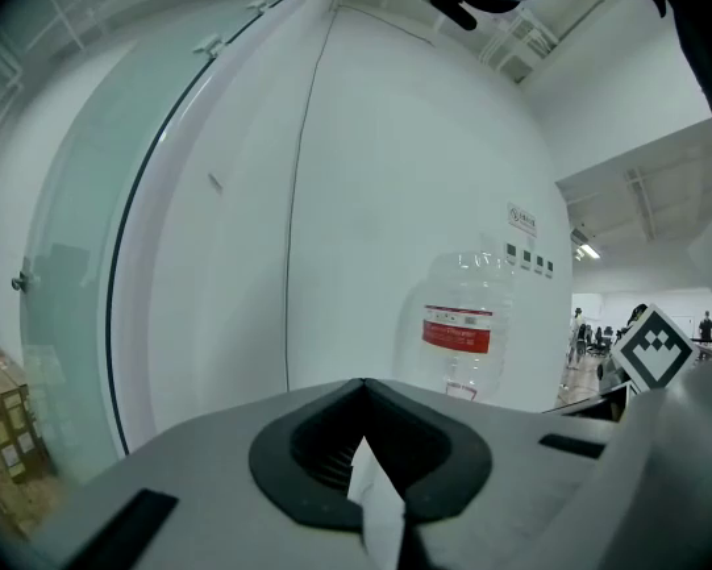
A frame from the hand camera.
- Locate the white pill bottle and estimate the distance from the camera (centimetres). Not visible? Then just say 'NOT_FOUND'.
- NOT_FOUND
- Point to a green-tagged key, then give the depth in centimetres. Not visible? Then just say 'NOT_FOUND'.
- NOT_FOUND
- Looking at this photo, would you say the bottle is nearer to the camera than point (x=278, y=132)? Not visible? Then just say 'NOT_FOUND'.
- Yep
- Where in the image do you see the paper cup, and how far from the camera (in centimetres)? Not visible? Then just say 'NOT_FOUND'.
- NOT_FOUND
